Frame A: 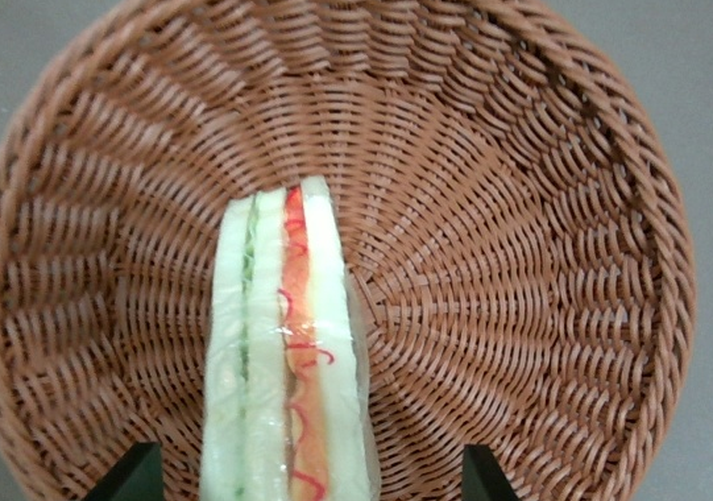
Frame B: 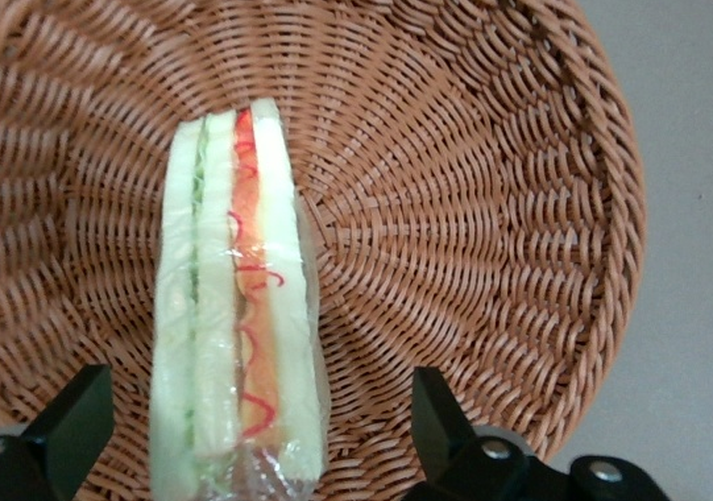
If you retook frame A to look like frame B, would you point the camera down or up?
down
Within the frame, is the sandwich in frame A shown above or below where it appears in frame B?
below
